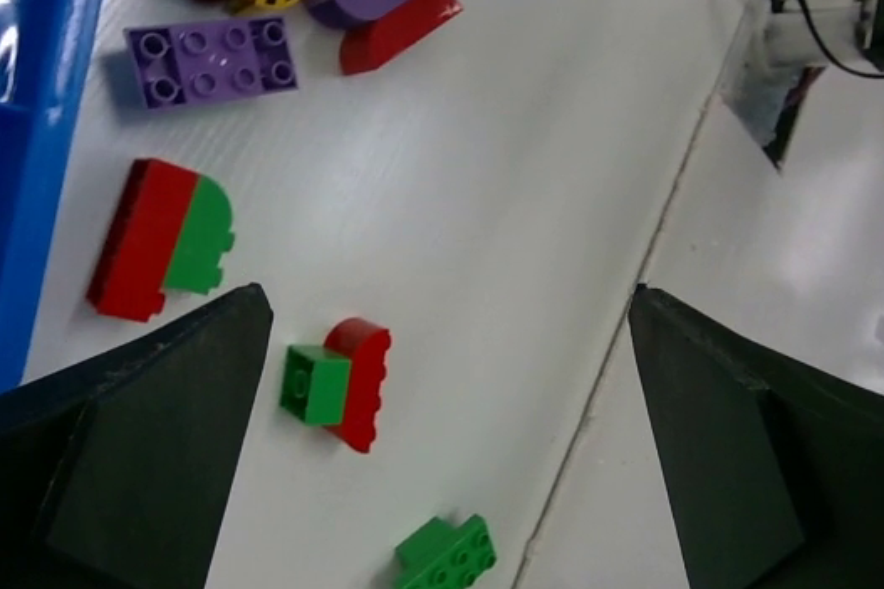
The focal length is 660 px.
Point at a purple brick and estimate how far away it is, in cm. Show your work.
Location: (222, 61)
Opposite edges: (135, 70), (289, 52)
Apparent size = sqrt((289 - 135)^2 + (70 - 52)^2) = 155 px
Real size: about 6.1 cm
Distance = focal length * real size / apparent size = 660 * 6.1 / 155 = 26.0 cm
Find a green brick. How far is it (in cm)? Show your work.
Location: (314, 373)
Opposite edges: (309, 425), (320, 347)
Apparent size = sqrt((320 - 309)^2 + (425 - 347)^2) = 79 px
Real size: about 3.7 cm
Distance = focal length * real size / apparent size = 660 * 3.7 / 79 = 30.9 cm
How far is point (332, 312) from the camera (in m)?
0.34
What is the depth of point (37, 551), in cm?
7.2
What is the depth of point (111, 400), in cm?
8.7
